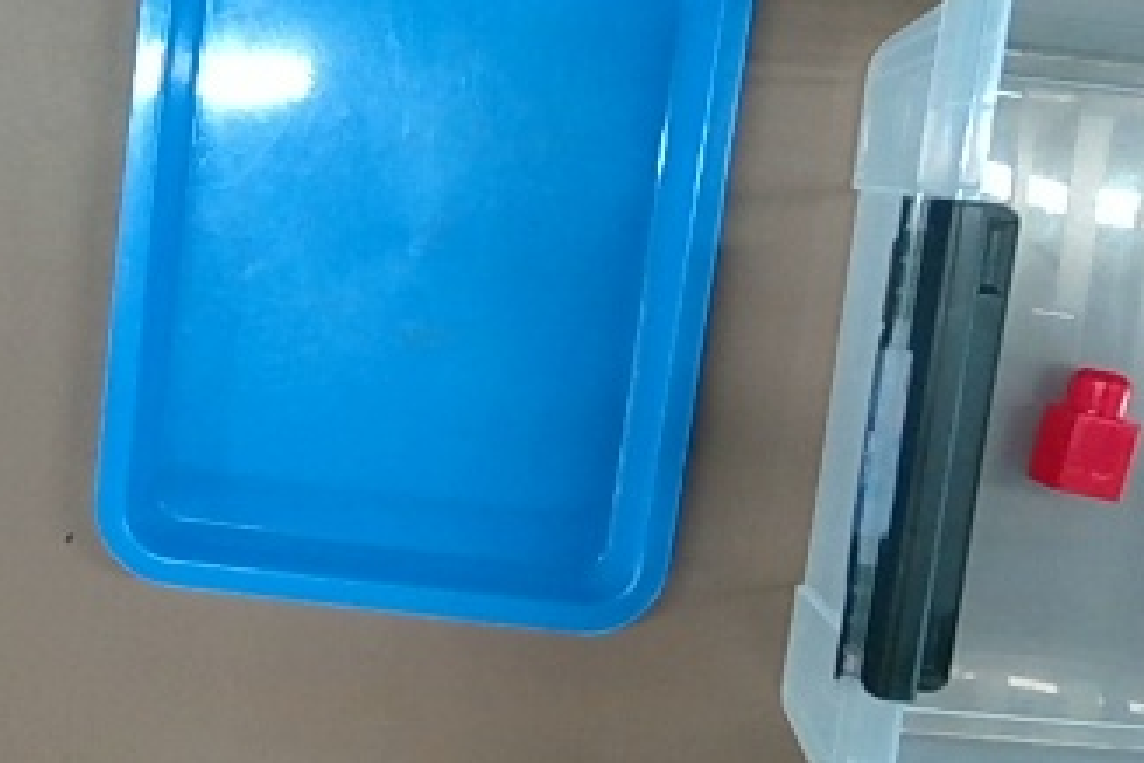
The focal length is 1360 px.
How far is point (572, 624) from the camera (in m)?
0.629
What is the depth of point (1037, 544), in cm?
64.9
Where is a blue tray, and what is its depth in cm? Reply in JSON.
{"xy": [435, 103], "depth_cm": 61.9}
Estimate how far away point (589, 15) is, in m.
0.614
